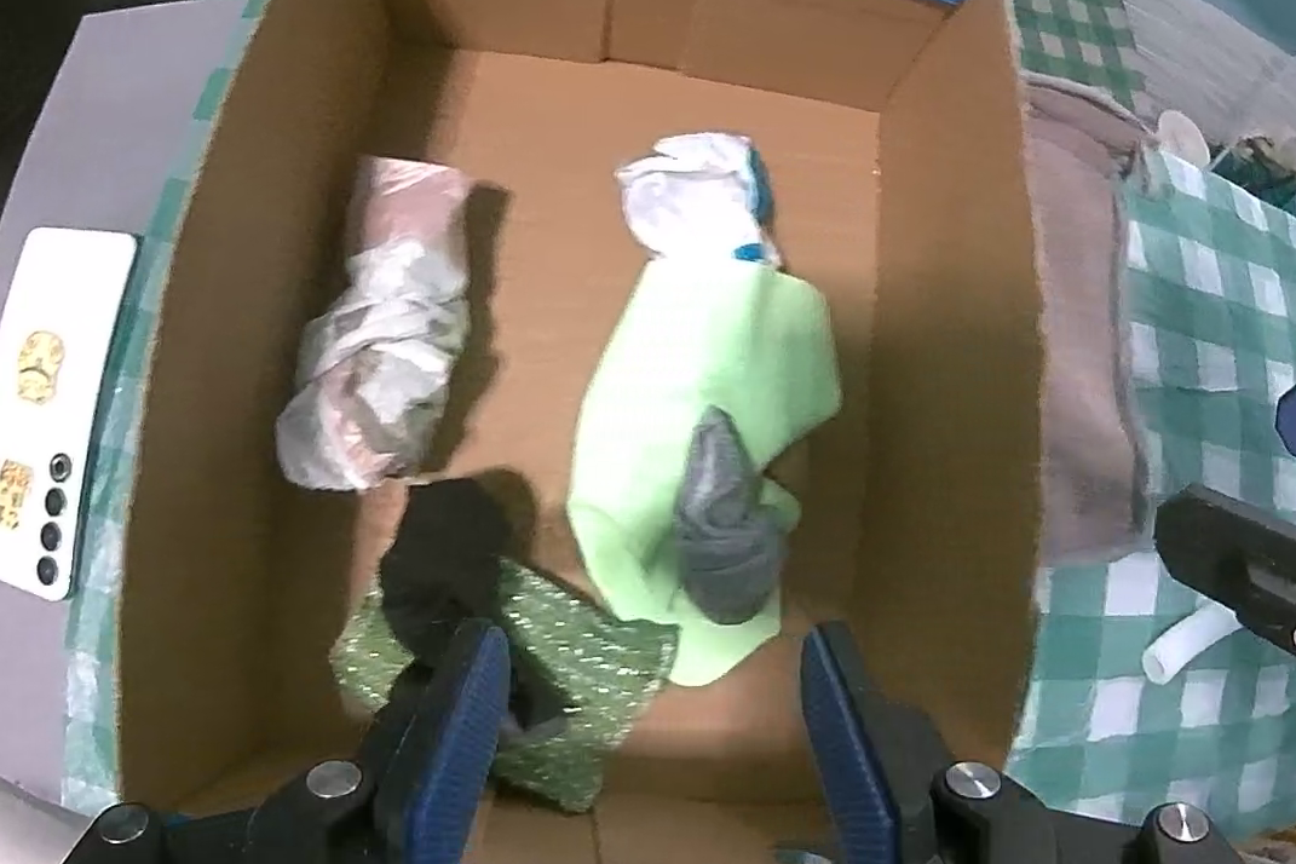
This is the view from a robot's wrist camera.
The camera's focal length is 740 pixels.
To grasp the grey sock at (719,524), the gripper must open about 3.6cm.
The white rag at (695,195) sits 23.7cm from the camera.
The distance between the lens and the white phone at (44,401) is 24.3cm.
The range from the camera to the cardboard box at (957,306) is 22.3cm.
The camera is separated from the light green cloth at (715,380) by 23.7cm.
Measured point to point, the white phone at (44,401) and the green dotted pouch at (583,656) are 25.7cm apart.
